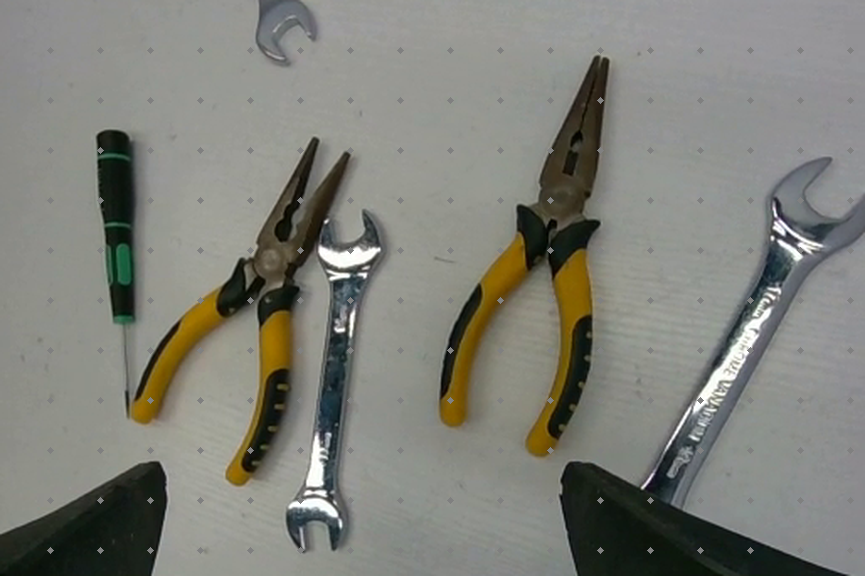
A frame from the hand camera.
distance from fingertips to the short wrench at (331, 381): 158 millimeters
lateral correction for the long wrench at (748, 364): right
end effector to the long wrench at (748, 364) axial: 87 millimeters
